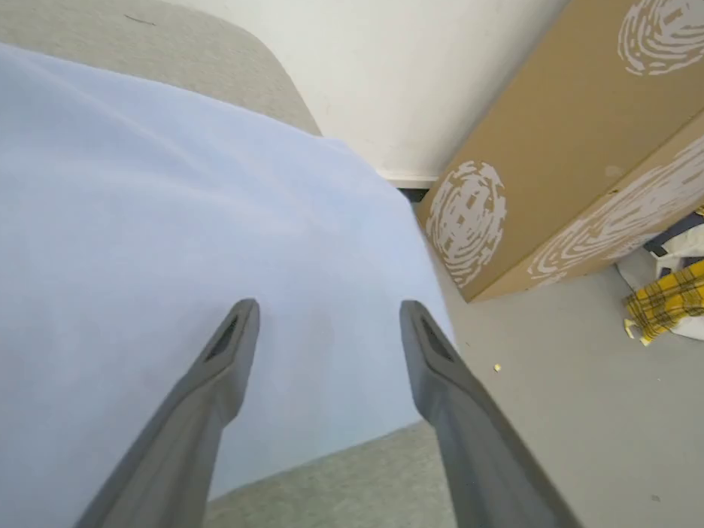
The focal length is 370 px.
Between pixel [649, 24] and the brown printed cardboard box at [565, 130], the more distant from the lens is the brown printed cardboard box at [565, 130].
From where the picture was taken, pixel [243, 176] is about 0.209 m away.
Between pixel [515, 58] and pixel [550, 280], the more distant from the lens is pixel [550, 280].
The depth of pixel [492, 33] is 0.611 m.
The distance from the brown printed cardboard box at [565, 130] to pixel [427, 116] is 0.240 m.
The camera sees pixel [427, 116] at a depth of 0.711 m.
